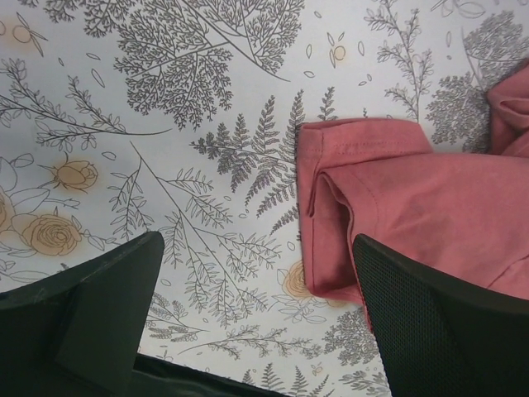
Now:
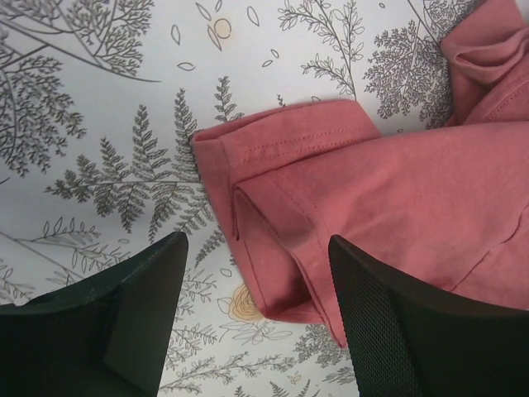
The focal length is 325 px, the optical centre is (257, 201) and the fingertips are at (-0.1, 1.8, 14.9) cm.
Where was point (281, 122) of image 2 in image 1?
[364, 128]
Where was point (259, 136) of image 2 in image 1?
[347, 135]
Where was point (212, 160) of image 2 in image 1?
[311, 146]
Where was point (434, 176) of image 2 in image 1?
[473, 190]
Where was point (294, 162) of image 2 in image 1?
[368, 161]
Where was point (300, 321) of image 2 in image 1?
[342, 302]
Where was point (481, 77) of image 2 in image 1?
[517, 122]
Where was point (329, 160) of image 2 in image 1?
[396, 162]
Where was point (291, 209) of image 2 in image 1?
[363, 194]
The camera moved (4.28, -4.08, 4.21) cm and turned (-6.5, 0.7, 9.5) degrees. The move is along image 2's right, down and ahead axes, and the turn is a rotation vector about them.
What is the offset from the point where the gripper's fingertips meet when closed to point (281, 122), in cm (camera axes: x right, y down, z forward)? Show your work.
Match in image 1: (364, 128)
Lens distortion: small
With the camera's turn undone = (364, 128) rotated by (6.5, -0.7, -9.5) degrees = (346, 71)
Shift in x = 346 - 281 = 65 px
Pixels from centre = 346 - 257 = 89 px
Depth = (focal length × move right - pixels from centre × move ahead) / shift = (325 × 4.28 - 89 × 4.21) / 65 = (1391 - 374.69) / 65 = 1016.31 / 65 = 15.6 cm
Right of the camera = (x - centre x) × depth / focal length = (281 - 257) × 15.6 / 325 = 1.2 cm
Down from the camera = (y - centre y) × depth / focal length = (122 - 201) × 15.6 / 325 = -3.8 cm
Offset = (right, down, depth) - fingertips = (1.2, -3.8, 15.6) - (-0.1, 1.8, 14.9) = (1.3, -5.6, 0.7) cm
Between the fingers? no
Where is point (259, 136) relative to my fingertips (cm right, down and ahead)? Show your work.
Match in image 1: (347, 135)
Lens distortion: small
With the camera's turn undone = (347, 135) rotated by (6.5, -0.7, -9.5) degrees = (330, 82)
Shift in x = 330 - 259 = 71 px
Pixels from centre = 330 - 257 = 73 px
Depth = (focal length × move right - pixels from centre × move ahead) / shift = (325 × 4.28 - 73 × 4.21) / 71 = (1391 - 307.33) / 71 = 1083.67 / 71 = 15.3 cm
Right of the camera = (x - centre x) × depth / focal length = (259 - 257) × 15.3 / 325 = 0.1 cm
Down from the camera = (y - centre y) × depth / focal length = (136 - 201) × 15.3 / 325 = -3.1 cm
Offset = (right, down, depth) - fingertips = (0.1, -3.1, 15.3) - (-0.1, 1.8, 14.9) = (0.2, -4.9, 0.4) cm
Between the fingers? no
